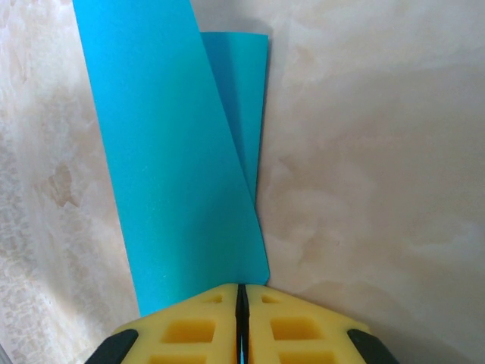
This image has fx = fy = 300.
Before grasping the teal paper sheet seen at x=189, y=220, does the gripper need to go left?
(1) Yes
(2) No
1
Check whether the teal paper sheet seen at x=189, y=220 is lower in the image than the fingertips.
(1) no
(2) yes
1
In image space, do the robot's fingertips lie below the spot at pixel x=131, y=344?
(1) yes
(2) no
2
